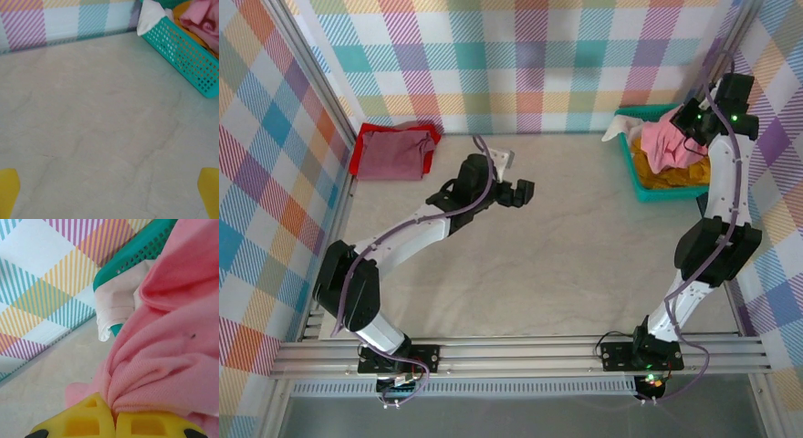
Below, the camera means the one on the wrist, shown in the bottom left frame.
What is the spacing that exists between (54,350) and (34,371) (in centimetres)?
8.3

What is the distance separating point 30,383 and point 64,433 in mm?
551

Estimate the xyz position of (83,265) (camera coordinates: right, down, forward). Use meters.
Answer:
(-0.046, -0.113, 0.380)

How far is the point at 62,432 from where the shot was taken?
0.063 m

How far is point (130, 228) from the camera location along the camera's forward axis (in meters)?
0.347

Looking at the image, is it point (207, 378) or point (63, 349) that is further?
point (63, 349)

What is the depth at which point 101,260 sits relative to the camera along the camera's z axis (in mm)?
383

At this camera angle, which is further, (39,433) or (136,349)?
(136,349)

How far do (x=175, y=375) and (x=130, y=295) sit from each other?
0.949ft

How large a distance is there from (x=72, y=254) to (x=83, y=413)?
32.4cm

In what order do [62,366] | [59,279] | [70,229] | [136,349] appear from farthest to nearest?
1. [62,366]
2. [59,279]
3. [70,229]
4. [136,349]

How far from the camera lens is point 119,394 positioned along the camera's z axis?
0.081 metres

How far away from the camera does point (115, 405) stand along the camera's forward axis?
0.254 ft

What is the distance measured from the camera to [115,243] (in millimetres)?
362

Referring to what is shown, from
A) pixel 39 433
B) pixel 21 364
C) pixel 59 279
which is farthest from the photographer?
pixel 21 364

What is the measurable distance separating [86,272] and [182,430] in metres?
0.366

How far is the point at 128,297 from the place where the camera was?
35.6cm

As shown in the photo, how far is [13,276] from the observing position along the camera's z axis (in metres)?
0.355

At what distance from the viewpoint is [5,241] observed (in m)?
0.299

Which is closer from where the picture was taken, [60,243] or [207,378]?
[207,378]

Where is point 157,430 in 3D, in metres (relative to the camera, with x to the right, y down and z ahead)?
(0.016, 0.033, 0.071)

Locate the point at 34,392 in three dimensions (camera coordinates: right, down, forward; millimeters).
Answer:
(-191, 163, 549)

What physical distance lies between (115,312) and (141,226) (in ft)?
0.494
